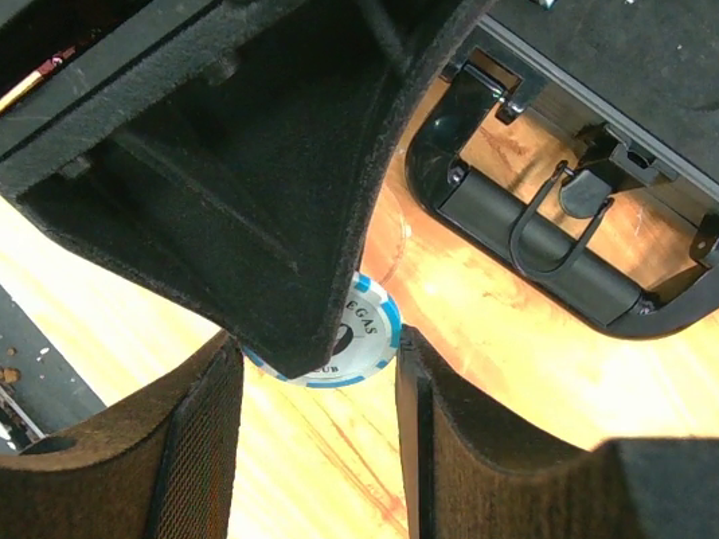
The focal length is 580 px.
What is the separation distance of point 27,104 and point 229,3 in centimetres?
3.1

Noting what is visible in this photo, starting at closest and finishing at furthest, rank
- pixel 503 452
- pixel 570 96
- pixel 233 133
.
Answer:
1. pixel 503 452
2. pixel 233 133
3. pixel 570 96

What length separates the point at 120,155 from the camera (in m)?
0.095

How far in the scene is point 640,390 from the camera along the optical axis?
0.868 ft

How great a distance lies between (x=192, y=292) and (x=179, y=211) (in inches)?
0.69

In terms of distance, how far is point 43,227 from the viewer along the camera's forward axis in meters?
0.088

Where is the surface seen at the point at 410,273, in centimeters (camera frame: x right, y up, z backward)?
(2.2, -0.2, -25.2)

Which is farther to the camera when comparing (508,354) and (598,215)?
(508,354)

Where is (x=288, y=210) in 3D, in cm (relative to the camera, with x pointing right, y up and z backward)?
(-1.3, 1.1, -10.4)

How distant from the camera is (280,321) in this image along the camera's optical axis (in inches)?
4.80

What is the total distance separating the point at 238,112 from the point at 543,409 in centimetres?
21.6

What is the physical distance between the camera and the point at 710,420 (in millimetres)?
269

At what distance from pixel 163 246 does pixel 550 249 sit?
0.559 feet

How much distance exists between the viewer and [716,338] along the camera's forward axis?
0.877 ft

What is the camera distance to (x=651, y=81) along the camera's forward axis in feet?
0.727

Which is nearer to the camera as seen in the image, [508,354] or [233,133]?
[233,133]

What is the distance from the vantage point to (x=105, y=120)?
7.7 cm

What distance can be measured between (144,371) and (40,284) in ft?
0.183

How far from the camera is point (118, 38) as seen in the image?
71 millimetres

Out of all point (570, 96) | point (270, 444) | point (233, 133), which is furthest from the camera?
point (270, 444)

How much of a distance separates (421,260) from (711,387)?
14.8 centimetres

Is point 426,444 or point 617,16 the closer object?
point 426,444

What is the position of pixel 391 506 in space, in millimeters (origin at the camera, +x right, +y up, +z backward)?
(14, -104, -255)
